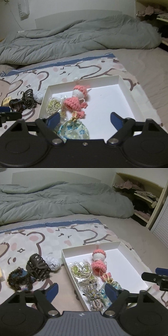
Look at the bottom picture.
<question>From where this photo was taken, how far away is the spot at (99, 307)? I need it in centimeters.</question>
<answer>Depth: 22.3 centimeters.</answer>
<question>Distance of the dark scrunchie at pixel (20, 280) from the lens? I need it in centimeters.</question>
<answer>Maybe 21.2 centimeters.</answer>
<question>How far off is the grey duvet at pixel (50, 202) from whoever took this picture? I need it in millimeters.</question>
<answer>Around 637 millimeters.</answer>
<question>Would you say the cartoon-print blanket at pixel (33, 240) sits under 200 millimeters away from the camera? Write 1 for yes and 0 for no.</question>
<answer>0</answer>
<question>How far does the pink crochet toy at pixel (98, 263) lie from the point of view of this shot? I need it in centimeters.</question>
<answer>The pink crochet toy at pixel (98, 263) sits about 32.1 centimeters away.</answer>
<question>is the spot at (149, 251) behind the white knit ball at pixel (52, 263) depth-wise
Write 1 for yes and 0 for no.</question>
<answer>1</answer>
